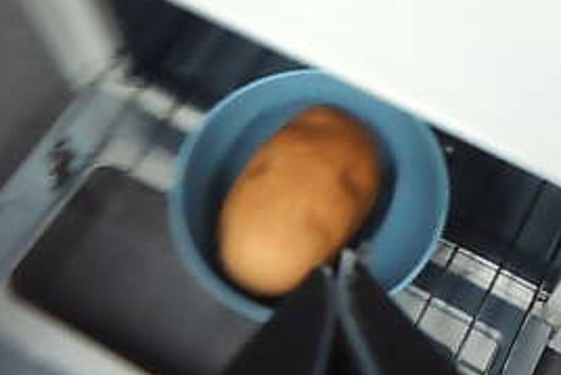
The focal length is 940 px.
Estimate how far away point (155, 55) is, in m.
0.483
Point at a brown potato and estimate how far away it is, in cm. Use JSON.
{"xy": [302, 193], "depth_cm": 41.0}
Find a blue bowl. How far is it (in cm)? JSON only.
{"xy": [400, 233], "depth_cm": 44.3}
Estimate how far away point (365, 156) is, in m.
0.431
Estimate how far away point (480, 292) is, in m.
0.484
